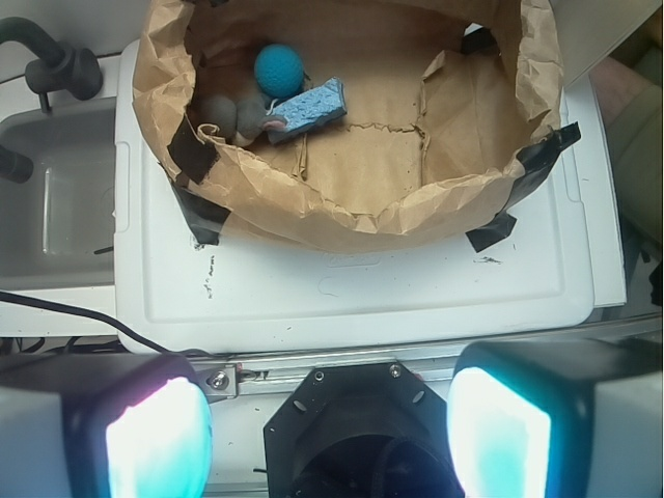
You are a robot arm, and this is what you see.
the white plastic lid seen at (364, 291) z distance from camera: 11.4 inches
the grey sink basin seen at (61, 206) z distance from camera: 12.4 inches
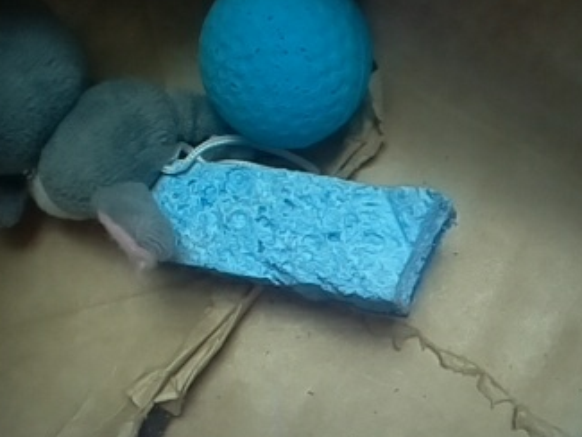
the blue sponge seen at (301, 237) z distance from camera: 5.1 inches
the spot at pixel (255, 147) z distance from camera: 5.8 inches
